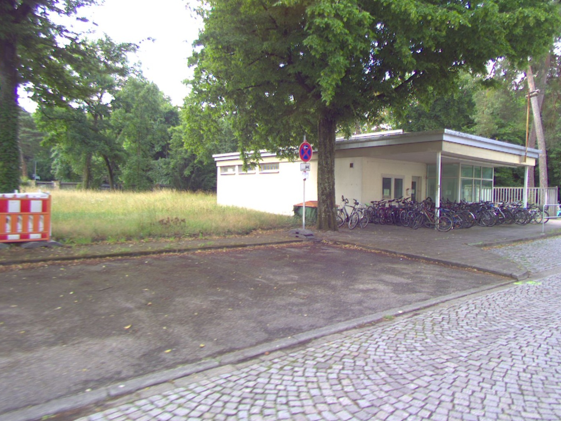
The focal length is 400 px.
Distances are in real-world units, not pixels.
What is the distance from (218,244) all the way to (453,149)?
10.8 m

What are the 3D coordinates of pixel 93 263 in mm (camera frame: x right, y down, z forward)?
(-3525, 962, 7562)

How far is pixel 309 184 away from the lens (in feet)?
71.0

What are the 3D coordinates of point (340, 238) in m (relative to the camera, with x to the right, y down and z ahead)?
(1.76, 0.80, 11.98)

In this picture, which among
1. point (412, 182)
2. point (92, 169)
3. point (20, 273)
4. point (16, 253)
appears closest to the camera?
point (20, 273)

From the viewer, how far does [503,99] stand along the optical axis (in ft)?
117

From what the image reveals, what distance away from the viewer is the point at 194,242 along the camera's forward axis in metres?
10.3

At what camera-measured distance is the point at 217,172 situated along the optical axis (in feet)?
95.7

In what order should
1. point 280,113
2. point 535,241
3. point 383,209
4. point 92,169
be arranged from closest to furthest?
point 535,241
point 383,209
point 280,113
point 92,169

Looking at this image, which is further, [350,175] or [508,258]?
[350,175]

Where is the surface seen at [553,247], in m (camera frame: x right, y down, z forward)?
(8.87, 1.13, 13.34)

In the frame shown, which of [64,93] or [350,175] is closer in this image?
[64,93]

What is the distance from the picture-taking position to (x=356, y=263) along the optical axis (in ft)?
28.7

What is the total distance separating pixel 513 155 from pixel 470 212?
404 centimetres

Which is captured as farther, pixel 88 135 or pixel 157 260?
pixel 88 135

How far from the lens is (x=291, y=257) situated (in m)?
9.19

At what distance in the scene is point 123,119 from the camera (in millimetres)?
44996

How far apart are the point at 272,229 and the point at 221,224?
2.17m

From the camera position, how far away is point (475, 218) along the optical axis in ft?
56.9

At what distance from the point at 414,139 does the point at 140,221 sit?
36.9ft

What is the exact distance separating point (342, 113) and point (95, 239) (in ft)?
28.4

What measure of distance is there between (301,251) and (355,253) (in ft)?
4.50

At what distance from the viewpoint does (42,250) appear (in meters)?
8.21
